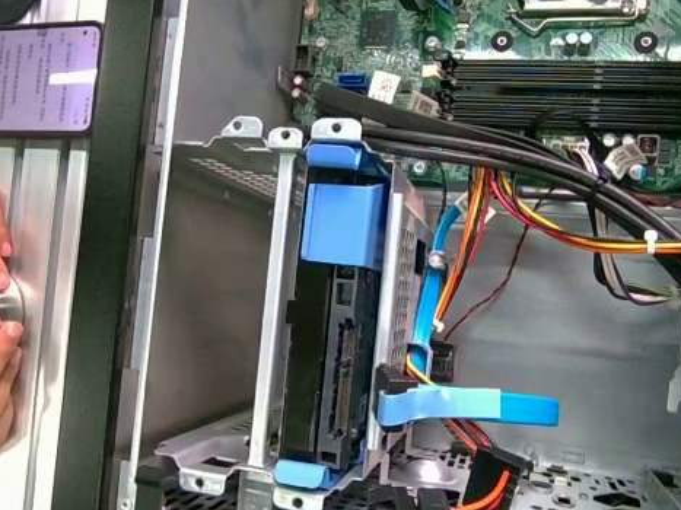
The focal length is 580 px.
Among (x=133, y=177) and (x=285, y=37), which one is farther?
(x=285, y=37)

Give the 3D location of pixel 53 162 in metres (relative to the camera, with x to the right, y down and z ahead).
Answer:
(-0.204, -0.065, 0.423)

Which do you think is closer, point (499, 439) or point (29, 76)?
point (499, 439)

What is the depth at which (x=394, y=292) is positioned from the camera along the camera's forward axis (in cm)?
19.9

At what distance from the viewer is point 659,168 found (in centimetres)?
29.2

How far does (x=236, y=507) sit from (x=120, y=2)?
178 mm

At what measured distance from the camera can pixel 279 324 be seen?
7.79 inches

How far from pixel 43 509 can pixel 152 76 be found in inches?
13.33

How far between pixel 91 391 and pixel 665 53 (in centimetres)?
31.3

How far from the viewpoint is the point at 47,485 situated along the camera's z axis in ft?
1.310

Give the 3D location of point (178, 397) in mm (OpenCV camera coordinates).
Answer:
(-69, 61, 249)

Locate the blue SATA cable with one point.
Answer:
[467,404]

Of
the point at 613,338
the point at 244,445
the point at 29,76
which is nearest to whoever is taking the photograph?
the point at 244,445

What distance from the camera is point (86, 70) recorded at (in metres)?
0.406

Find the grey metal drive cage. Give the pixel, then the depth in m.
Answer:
(283, 292), 0.200 m

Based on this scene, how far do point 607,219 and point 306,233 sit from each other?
0.469ft

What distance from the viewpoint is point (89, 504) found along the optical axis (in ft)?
0.621

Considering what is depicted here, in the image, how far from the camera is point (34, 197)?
1.396 feet

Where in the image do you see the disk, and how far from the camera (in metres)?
[339, 363], 0.193 metres

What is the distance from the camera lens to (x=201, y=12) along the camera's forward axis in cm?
26.0

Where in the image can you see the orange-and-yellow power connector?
(484,484)
